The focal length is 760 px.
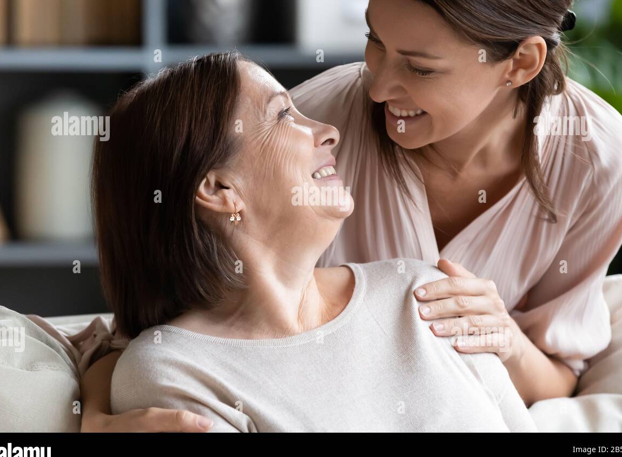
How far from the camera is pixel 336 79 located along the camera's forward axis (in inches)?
54.1

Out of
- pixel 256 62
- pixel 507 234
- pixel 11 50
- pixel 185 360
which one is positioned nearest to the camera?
pixel 185 360

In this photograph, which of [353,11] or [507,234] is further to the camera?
[353,11]

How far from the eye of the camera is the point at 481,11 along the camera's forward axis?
1032 millimetres

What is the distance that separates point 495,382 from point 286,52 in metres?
1.48

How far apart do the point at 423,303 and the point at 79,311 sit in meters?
1.84

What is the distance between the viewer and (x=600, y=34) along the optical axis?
2551 mm

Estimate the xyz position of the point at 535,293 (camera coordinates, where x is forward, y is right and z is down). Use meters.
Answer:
(1.43, 0.43, 0.12)

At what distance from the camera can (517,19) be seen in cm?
107

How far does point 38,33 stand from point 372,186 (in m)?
1.39

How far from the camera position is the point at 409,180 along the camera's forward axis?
52.7 inches

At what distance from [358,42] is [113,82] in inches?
33.2

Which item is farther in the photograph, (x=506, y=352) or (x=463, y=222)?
(x=463, y=222)

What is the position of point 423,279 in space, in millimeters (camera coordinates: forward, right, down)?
(1159, 173, 79)

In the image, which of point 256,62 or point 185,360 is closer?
point 185,360

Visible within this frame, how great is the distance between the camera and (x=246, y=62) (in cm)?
108

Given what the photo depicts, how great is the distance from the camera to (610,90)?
236cm

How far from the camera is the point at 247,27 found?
2.29 metres

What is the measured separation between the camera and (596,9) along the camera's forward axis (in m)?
2.78

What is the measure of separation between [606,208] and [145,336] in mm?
787

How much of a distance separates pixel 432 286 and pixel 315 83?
0.46 m

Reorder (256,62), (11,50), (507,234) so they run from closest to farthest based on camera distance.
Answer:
1. (256,62)
2. (507,234)
3. (11,50)

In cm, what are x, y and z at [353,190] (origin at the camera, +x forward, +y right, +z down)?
(135, 8, -7)
